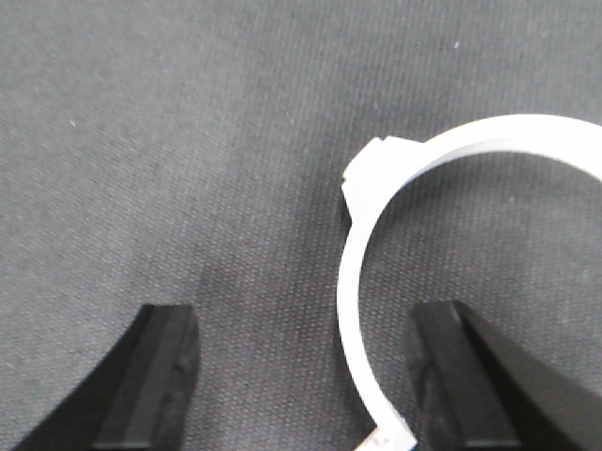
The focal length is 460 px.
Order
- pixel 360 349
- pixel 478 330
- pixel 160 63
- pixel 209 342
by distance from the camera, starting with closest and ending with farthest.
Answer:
pixel 478 330
pixel 360 349
pixel 209 342
pixel 160 63

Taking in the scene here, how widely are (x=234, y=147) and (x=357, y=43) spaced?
63 millimetres

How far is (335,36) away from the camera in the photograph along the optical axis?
185 mm

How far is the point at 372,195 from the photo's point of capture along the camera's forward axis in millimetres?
156

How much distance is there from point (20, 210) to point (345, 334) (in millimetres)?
133

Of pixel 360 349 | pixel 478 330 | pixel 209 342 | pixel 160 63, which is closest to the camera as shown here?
pixel 478 330

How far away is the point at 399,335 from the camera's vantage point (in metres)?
0.164

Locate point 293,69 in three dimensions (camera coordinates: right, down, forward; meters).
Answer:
(-0.003, -0.056, 0.184)

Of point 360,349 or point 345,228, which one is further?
point 345,228

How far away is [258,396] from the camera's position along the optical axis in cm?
16.4

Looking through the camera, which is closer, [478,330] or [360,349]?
[478,330]

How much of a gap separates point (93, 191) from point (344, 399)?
0.399 ft

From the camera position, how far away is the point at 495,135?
0.152 meters

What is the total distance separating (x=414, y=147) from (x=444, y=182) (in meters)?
0.020

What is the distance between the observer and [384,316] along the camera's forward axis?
0.542 feet

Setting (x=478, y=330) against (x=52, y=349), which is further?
(x=52, y=349)

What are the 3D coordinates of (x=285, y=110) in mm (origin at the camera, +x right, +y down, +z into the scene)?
(-6, -39, 181)

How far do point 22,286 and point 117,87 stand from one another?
0.085 metres

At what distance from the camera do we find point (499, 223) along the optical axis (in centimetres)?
16.8

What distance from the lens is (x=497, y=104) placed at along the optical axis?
0.573ft

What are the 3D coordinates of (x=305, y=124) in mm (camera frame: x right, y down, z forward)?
(2, -34, 180)

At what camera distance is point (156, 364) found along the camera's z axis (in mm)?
89

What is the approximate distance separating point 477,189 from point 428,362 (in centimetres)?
9.1
